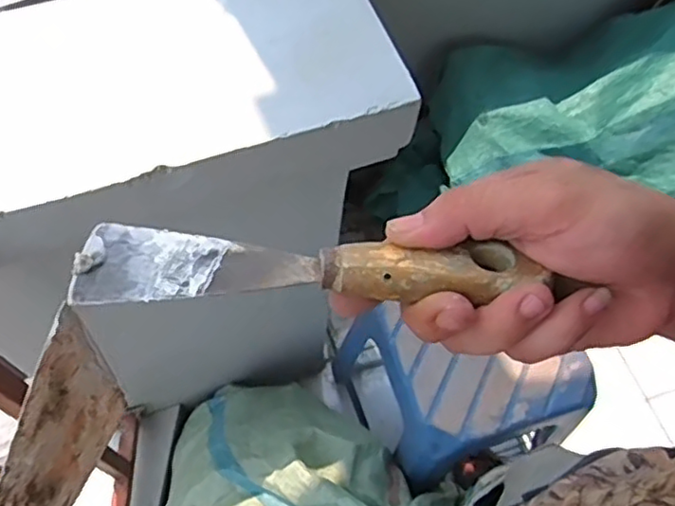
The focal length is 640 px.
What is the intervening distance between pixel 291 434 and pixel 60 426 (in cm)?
78.5

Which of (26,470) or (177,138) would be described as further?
(177,138)

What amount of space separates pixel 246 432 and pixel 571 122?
2.686ft

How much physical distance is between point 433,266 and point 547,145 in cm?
107.6

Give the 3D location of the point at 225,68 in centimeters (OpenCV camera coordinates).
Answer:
(-10.6, -17.2, 59.4)

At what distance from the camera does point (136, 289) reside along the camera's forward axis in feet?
0.74

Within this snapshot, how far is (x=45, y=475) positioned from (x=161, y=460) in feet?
3.33

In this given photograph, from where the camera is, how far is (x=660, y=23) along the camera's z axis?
1502mm

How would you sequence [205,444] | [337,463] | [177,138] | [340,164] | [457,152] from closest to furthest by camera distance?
[177,138] → [340,164] → [337,463] → [205,444] → [457,152]

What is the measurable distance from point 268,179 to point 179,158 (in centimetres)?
22.1

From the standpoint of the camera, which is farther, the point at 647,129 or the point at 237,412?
the point at 647,129

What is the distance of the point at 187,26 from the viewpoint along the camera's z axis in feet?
2.03

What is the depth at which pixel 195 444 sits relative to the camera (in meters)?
1.13

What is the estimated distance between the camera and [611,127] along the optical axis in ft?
4.21

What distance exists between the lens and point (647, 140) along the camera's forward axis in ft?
4.23

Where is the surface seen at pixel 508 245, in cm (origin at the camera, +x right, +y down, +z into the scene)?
(6.6, -0.3, 24.8)

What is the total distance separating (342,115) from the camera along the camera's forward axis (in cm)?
57.8

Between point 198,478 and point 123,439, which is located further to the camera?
point 123,439

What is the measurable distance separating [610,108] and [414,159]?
392 millimetres

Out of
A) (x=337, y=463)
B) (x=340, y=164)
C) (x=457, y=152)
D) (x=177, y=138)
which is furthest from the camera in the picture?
(x=457, y=152)

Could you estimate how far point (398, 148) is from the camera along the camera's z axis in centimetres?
65.4

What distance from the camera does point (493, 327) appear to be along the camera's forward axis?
0.769 feet

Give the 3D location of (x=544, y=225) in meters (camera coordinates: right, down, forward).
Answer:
(0.074, -0.010, 0.231)
